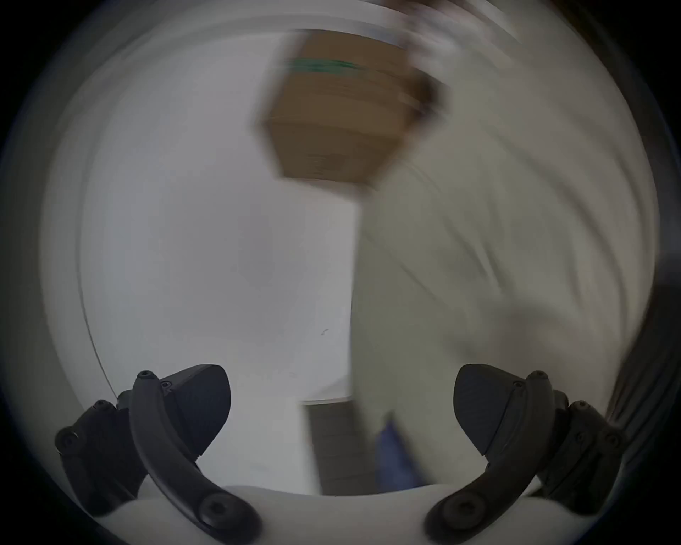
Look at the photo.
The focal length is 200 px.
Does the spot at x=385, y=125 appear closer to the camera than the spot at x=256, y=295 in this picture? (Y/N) Y
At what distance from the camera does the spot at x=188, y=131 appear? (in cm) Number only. 84.6
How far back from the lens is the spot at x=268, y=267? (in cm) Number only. 112.8
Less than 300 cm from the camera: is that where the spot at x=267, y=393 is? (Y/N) Y
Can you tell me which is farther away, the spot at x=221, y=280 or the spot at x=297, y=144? spot at x=221, y=280
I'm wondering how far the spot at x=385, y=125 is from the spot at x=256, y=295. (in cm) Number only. 108.4
